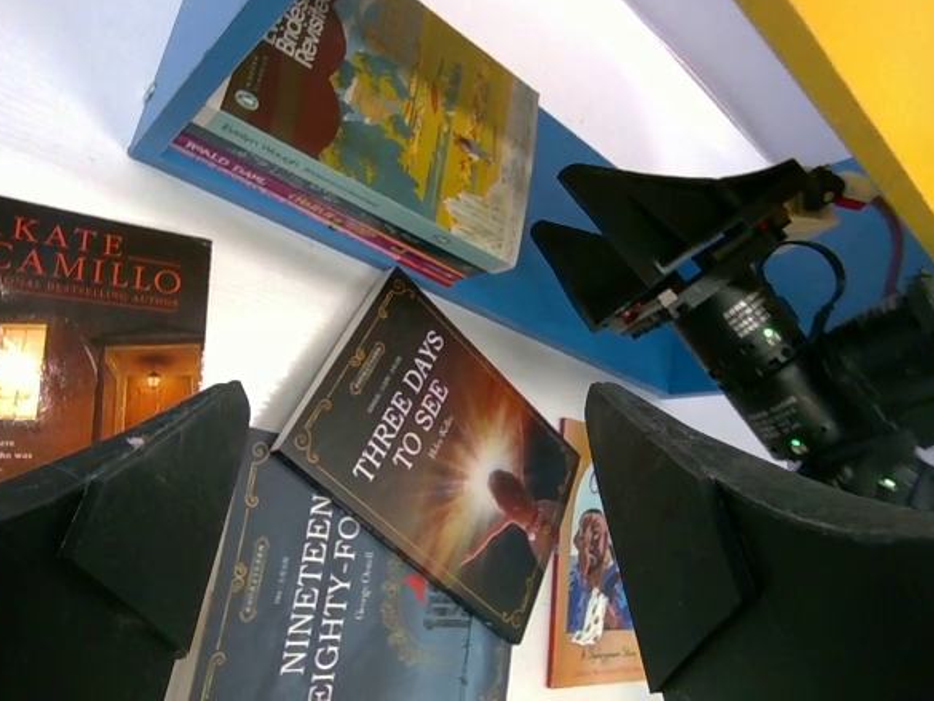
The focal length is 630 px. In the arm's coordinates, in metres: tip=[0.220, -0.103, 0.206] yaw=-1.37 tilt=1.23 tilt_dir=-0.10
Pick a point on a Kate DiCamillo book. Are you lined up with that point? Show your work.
Kate DiCamillo book: pixel (37, 318)
Spot straight below the gripper: (172, 434)
Offset right in the picture: about -0.059 m
Offset up in the picture: about 0.048 m
Picture right, in the arm's axes = (cos(yaw), sin(yaw)) = (cos(-1.37), sin(-1.37)) = (0.199, -0.980)
Picture up, in the arm's axes = (-sin(yaw), cos(yaw)) = (0.980, 0.199)
Move = offset right * picture right + offset up * picture up = -0.059 * (0.199, -0.980) + 0.048 * (0.980, 0.199) = (0.035, 0.067) m
Target = tip + move = (0.220, -0.103) + (0.035, 0.067) = (0.255, -0.036) m
Distance to move = sqrt(0.035^2 + 0.067^2) = 0.076 m
Lined up (within 0.02 m)? 0.076 >= 0.02, so no
